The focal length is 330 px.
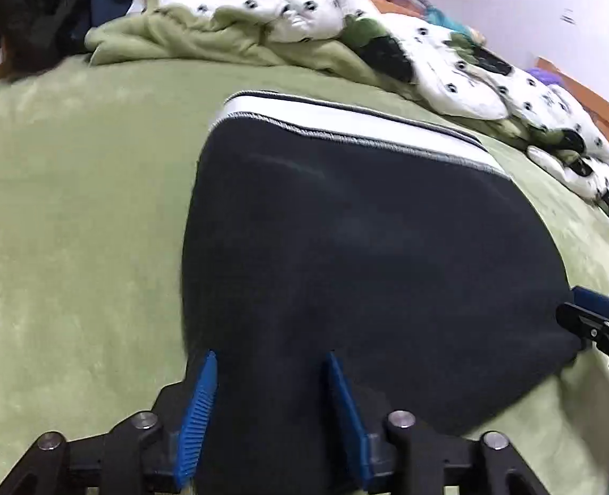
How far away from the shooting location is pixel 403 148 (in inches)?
10.21

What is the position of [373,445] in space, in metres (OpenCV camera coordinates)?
(0.018, 0.047, 0.068)

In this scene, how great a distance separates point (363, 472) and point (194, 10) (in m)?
0.804

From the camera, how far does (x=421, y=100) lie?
2.319 feet

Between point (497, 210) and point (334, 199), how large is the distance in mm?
151

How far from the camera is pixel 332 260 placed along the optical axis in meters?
0.160

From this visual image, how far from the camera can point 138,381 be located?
0.123 m

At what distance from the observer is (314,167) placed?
212 mm

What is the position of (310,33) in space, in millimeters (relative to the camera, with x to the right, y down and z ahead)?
(27, -475, 613)

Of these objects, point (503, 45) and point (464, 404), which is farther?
point (503, 45)

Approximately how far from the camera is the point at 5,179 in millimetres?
209

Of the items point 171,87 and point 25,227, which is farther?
point 171,87

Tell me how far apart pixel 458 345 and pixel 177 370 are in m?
0.137

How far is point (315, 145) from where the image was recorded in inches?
9.08

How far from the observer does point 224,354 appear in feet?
0.385

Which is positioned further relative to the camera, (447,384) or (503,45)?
(503,45)

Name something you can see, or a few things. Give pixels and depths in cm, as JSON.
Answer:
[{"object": "green bed cover", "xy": [25, 246], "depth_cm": 16.1}, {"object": "black pants", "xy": [359, 268], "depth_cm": 16.3}]

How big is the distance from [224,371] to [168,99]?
0.413 meters
